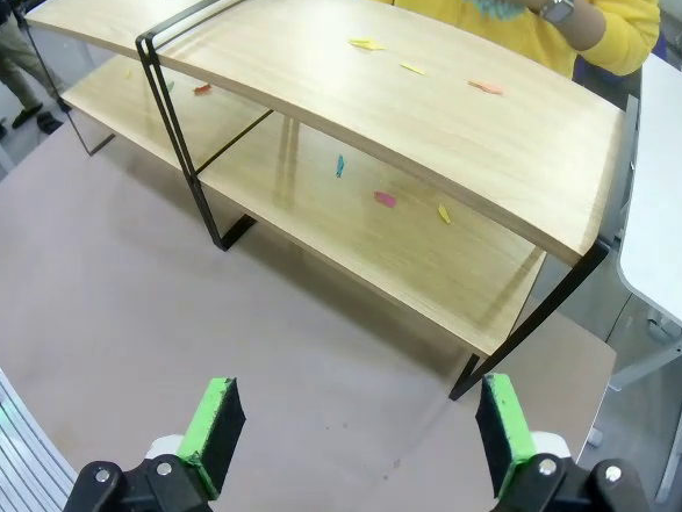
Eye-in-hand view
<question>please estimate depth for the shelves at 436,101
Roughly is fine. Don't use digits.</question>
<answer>twenty-nine centimetres</answer>
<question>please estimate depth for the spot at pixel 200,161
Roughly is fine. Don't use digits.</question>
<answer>fifty-one centimetres</answer>
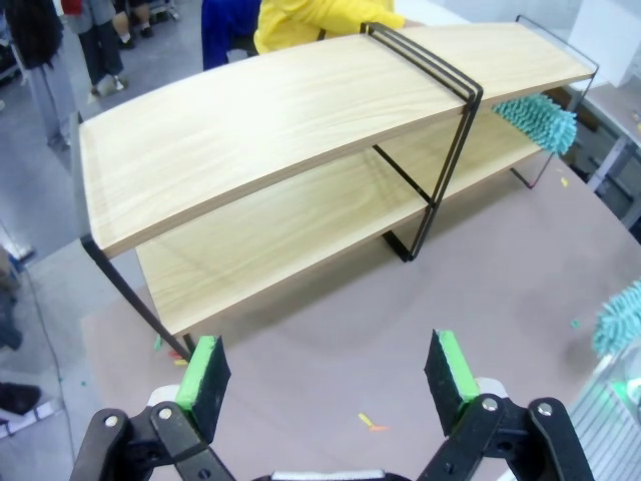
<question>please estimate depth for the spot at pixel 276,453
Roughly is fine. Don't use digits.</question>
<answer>forty-seven centimetres</answer>
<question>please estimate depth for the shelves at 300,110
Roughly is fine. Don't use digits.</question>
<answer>thirty-five centimetres</answer>
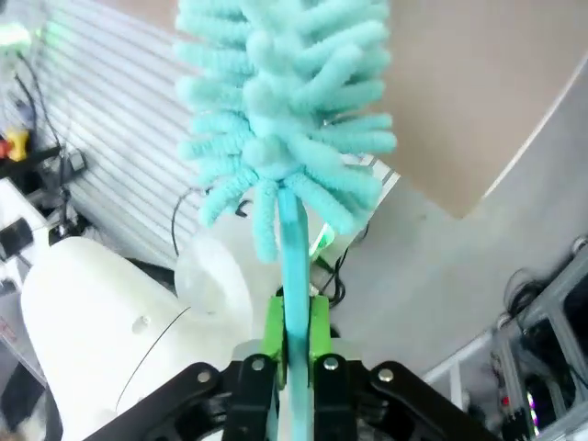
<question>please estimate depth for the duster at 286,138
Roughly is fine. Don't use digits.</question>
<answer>nine centimetres</answer>
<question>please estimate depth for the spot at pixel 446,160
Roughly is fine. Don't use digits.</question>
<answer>thirty-one centimetres</answer>
